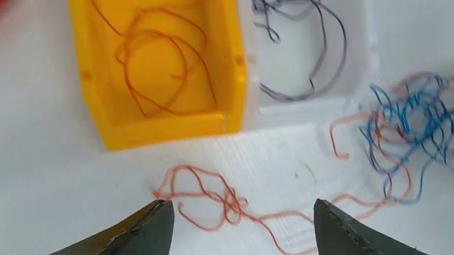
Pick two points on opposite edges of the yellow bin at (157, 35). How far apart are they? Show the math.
Real size ≈ 12.0 cm
Edges: (81, 70), (242, 46)
Size in pixels = sqrt((242 - 81)^2 + (70 - 46)^2) = 163 px
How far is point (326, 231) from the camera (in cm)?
12.6
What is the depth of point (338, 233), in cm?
11.1
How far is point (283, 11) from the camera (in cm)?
32.9
